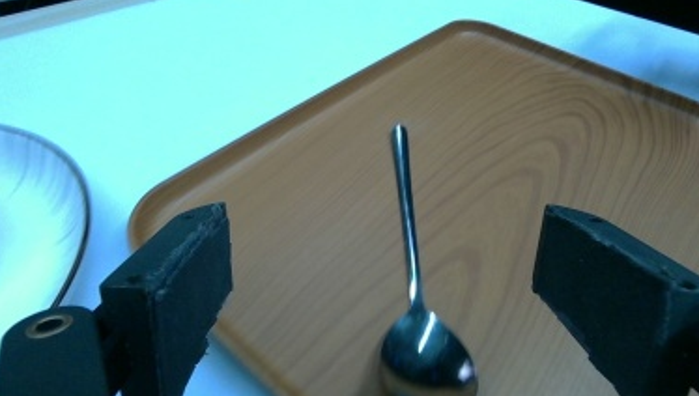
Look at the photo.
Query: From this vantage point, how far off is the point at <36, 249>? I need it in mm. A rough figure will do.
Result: 181 millimeters, roughly.
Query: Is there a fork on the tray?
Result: No, there is no fork on the tray.
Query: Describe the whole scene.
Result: A brown tray with a wood-grain pattern sits on a pale surface, with a shiny metal spoon resting on it. Part of a round, pale, dark-rimmed object is visible at the left edge. Two dark gripper jaws reach in from the lower left and the right.
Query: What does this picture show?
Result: A metal spoon lies on a brown wood-grain tray between the two dark jaws of a gripper.
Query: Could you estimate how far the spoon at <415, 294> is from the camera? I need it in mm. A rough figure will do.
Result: About 192 millimeters from the camera.
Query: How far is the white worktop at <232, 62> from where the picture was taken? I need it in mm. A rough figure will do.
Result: It's 342 millimeters away.
